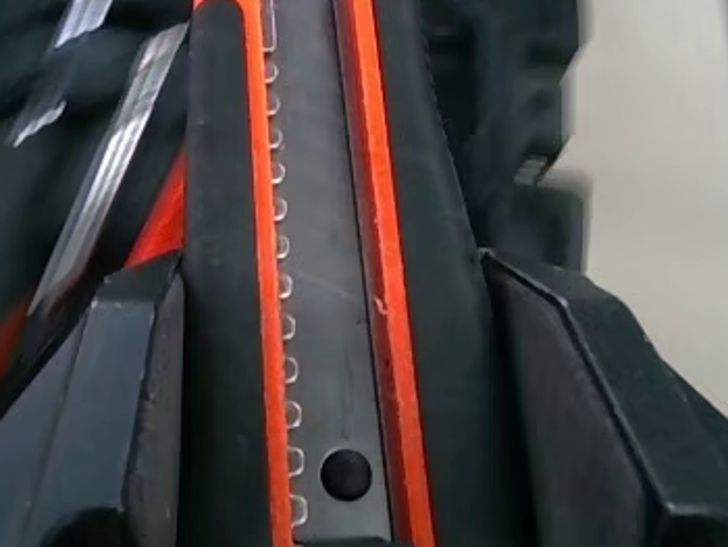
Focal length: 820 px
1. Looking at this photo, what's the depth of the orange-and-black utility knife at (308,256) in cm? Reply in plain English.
From where the picture was taken, the orange-and-black utility knife at (308,256) is about 9.3 centimeters away.
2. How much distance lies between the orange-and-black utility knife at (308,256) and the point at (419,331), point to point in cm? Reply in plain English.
The estimated distance from the point at (419,331) to the orange-and-black utility knife at (308,256) is 1.6 centimeters.
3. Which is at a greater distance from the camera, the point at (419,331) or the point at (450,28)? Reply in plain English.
Of the pair the point at (419,331) and the point at (450,28), the one farther out is the point at (450,28).
